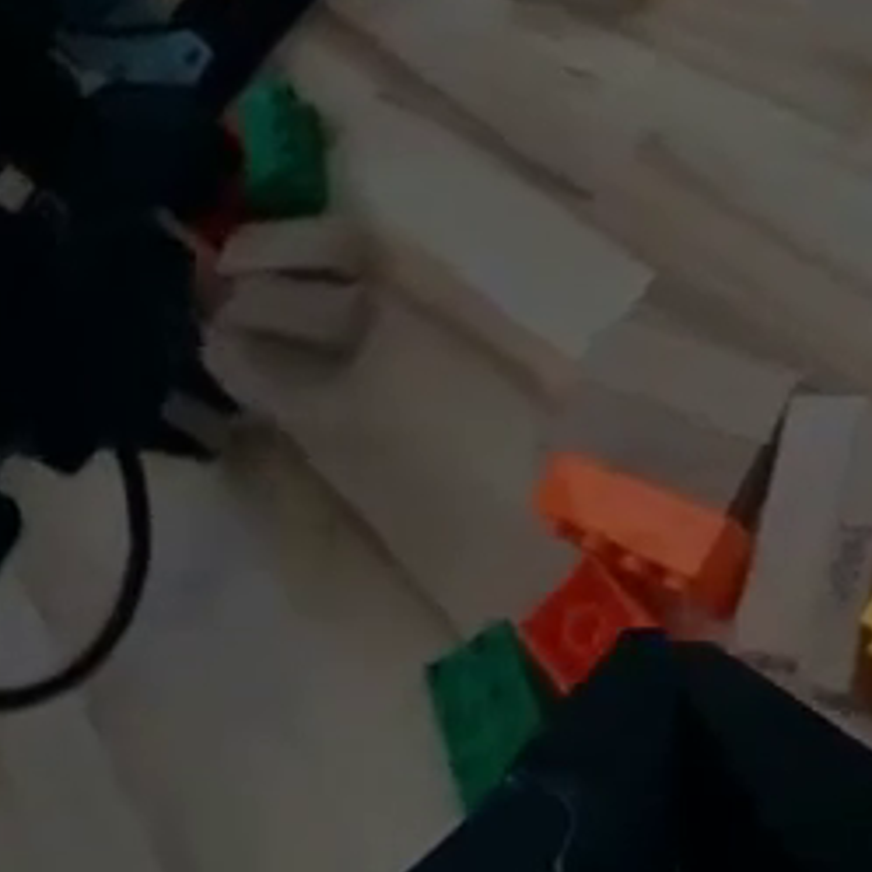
Q1. Would a rightward swipe starting at the tan wooden block seen at <845, 502>, as seen by the camera, head toward the orange brick seen at <674, 544>?
A) yes
B) no
A1. B)

Q2. Someone sees this photo directly on a screen. Which half, left or right, should they look at to find the orange brick seen at <674, 544>?
A) left
B) right
A2. B)

